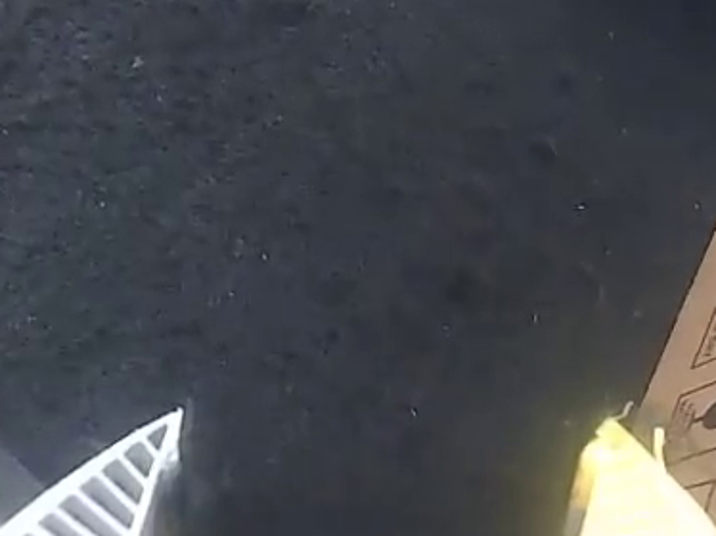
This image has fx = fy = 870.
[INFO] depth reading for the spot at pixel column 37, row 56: 0.19 m
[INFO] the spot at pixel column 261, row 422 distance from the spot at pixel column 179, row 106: 0.08 m
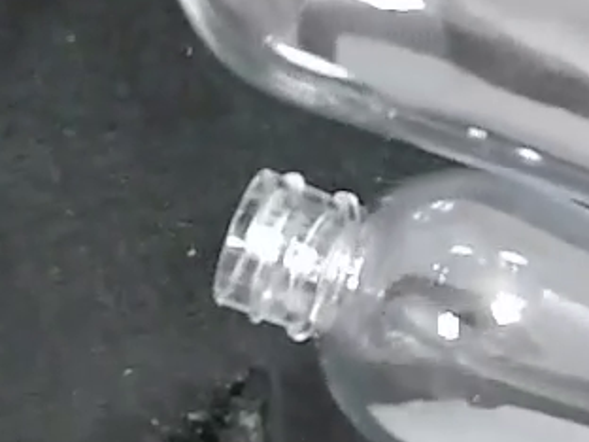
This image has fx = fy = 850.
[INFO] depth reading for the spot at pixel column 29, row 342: 0.13 m
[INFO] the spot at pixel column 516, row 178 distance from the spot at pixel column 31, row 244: 0.07 m
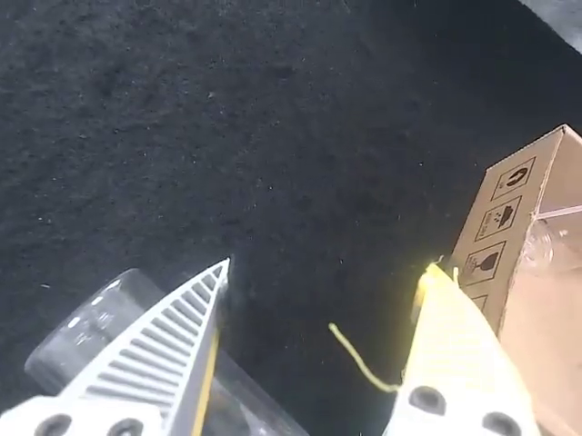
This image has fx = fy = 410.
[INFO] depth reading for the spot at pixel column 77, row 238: 0.16 m
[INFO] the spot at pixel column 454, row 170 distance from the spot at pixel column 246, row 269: 0.14 m
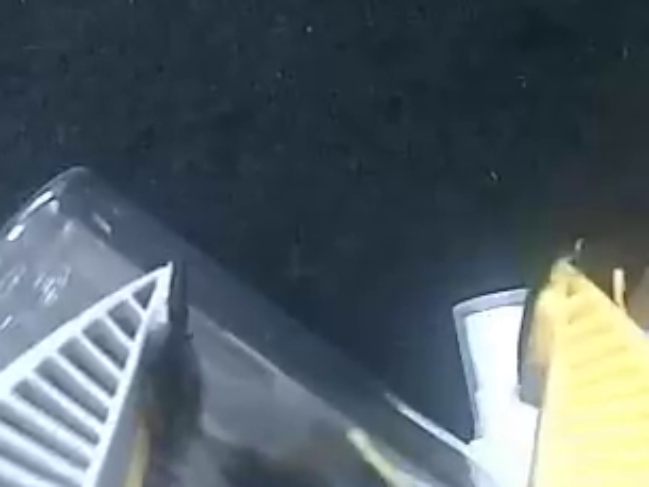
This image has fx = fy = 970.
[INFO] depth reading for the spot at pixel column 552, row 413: 0.11 m
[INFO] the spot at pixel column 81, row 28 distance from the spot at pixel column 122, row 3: 0.01 m
